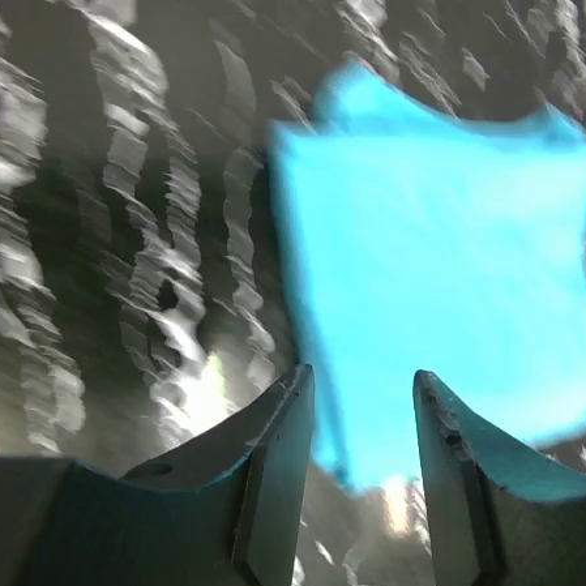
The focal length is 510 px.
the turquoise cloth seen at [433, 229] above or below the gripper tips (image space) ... above
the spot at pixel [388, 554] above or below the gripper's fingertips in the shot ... below
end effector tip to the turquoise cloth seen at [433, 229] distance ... 5.9in
